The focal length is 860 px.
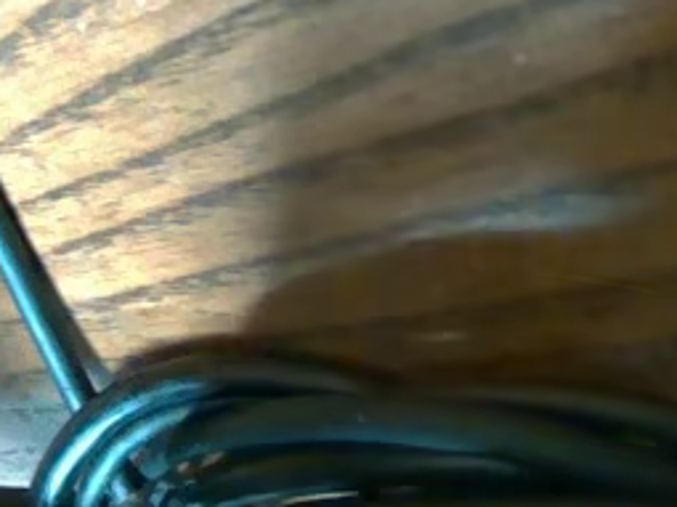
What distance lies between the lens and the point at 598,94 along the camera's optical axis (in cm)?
6.2

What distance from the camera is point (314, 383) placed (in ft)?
0.29

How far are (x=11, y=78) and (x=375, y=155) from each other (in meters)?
0.04

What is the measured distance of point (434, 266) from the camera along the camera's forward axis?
77 mm

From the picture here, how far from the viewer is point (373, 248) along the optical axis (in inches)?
3.10

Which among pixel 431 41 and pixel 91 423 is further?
pixel 91 423

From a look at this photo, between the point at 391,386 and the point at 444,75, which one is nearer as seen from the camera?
the point at 444,75

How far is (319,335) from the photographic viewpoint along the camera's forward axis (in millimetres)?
88

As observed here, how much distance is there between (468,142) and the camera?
2.70 inches

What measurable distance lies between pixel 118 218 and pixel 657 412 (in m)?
0.06

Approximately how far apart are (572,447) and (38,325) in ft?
0.21

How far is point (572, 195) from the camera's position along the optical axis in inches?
2.65

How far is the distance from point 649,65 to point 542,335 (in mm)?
26

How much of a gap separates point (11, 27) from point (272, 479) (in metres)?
0.05

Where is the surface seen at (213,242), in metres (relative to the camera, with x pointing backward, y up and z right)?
(-0.087, 0.001, -0.013)

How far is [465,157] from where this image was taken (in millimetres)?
69

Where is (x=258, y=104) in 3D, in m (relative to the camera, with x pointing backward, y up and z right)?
(-0.075, 0.013, -0.007)

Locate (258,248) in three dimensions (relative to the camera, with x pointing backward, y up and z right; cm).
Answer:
(-8.5, 0.1, -0.8)

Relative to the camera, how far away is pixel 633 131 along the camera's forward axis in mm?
62

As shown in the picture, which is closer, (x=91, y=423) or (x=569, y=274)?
(x=569, y=274)

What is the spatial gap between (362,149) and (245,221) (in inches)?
0.64
